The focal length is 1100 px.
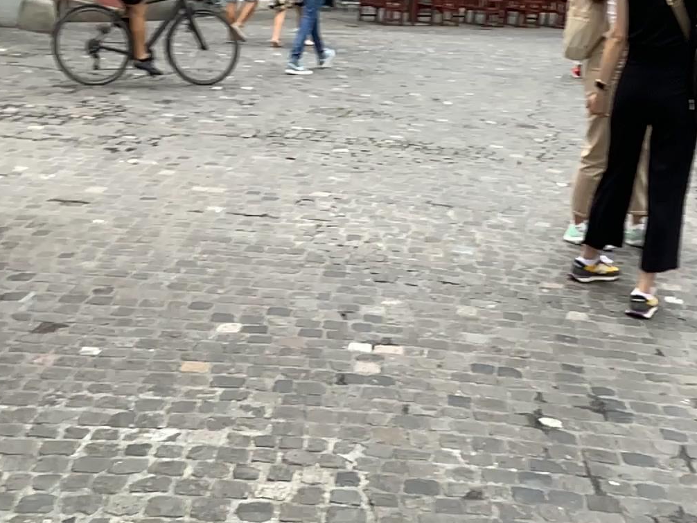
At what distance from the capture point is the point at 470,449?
321 centimetres

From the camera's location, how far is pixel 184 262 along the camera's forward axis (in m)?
4.79

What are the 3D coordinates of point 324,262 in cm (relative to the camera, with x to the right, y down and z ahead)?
(-10, 1, 486)

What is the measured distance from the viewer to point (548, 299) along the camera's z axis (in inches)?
180

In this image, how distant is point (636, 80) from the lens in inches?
172

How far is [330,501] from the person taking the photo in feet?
9.38

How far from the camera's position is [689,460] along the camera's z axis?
3236mm

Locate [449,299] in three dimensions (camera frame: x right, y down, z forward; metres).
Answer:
(0.41, 0.15, 4.49)

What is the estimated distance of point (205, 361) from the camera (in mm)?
3740

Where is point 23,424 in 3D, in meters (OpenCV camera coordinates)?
(-0.94, 0.47, 3.23)

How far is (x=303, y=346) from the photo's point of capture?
3921mm

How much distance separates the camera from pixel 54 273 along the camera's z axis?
4573 millimetres
